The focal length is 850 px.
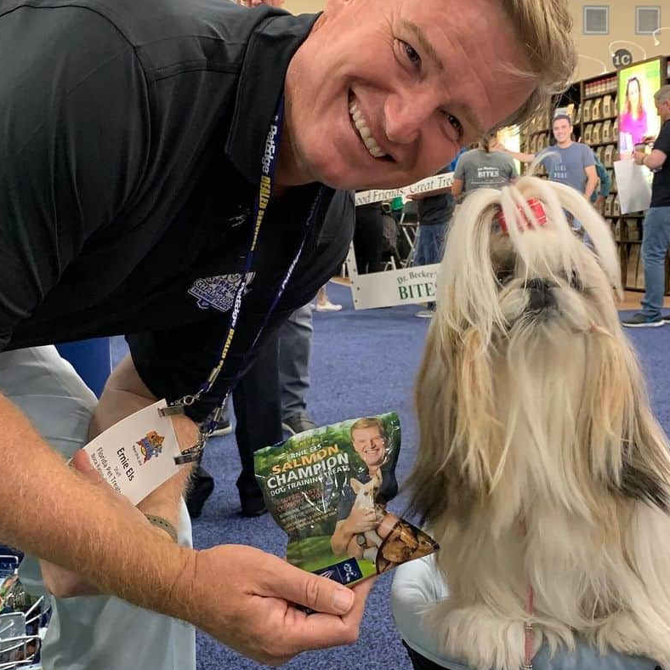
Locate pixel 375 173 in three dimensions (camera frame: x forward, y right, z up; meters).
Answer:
(1.03, 0.05, 0.20)

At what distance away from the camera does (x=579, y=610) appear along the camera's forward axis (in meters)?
1.13

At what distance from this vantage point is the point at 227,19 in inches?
40.0

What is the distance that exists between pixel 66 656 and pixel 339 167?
85 cm

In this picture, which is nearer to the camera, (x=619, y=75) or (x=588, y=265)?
(x=588, y=265)

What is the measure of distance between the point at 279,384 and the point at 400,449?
65.5 inches

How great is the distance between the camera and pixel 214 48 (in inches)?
38.4

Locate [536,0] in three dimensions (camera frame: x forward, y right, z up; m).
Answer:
(0.92, 0.22, 0.37)

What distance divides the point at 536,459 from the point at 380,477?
0.77ft

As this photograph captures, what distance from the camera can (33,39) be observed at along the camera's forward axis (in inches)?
33.1

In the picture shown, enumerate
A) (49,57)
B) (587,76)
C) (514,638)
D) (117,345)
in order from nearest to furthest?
(49,57), (514,638), (117,345), (587,76)

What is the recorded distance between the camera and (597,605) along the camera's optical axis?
3.73 ft

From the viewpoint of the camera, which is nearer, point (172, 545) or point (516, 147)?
point (172, 545)

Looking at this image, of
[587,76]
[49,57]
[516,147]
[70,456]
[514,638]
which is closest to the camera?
[49,57]

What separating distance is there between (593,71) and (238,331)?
10540mm

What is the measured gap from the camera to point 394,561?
99 cm

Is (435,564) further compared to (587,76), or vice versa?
(587,76)

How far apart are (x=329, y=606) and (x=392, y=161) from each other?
51 centimetres

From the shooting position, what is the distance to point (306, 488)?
3.14 ft

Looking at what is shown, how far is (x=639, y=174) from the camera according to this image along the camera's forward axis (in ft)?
22.6

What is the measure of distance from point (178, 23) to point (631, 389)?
2.37 ft

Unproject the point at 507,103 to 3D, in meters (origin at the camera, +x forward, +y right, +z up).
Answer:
(1.00, 0.21, 0.28)

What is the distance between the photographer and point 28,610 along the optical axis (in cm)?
177
